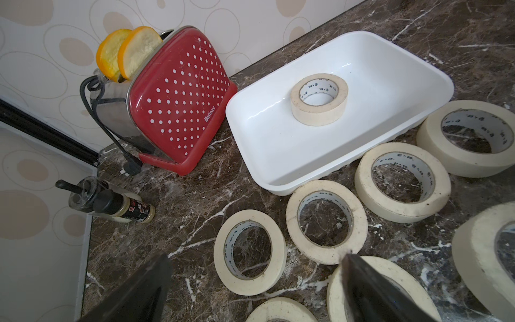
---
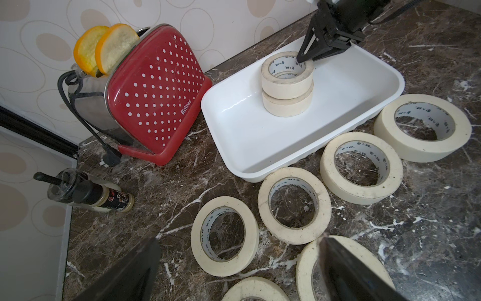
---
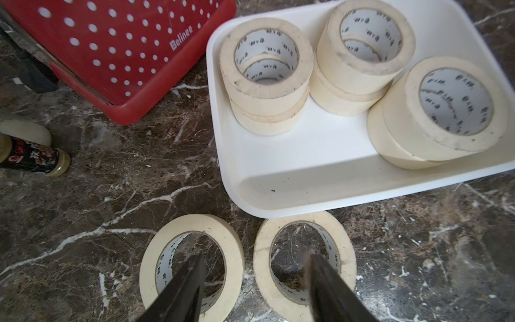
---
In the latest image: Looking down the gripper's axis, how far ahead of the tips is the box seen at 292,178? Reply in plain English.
157 mm more.
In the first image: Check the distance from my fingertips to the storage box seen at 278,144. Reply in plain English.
About 314 mm straight-line.
